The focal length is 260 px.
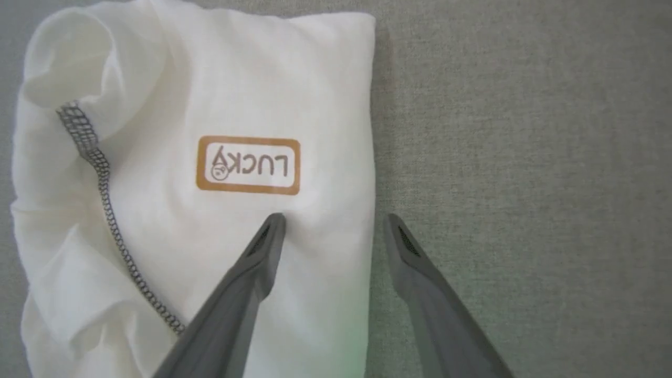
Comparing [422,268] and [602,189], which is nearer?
[422,268]

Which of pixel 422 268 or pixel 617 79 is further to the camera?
pixel 617 79

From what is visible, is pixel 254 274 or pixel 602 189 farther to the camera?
pixel 602 189

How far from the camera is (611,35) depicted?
122 mm

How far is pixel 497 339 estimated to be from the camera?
0.346 ft

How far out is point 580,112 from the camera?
0.12m

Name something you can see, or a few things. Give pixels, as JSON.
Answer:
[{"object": "zigzag stitching", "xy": [104, 195]}]

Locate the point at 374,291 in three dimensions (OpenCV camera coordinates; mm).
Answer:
(18, 47, 117)

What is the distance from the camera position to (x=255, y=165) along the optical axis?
0.385ft

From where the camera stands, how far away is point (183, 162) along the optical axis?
0.12 meters

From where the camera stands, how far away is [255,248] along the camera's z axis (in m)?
0.09

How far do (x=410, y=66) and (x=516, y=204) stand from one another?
0.08m

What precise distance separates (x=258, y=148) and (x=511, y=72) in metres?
0.13

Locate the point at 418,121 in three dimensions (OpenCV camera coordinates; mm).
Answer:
(41, -32, 125)

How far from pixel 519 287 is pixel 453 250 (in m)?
0.03

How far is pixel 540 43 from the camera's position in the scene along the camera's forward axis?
0.12 meters

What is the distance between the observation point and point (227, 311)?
2.56 inches

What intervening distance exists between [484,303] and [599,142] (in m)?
0.09
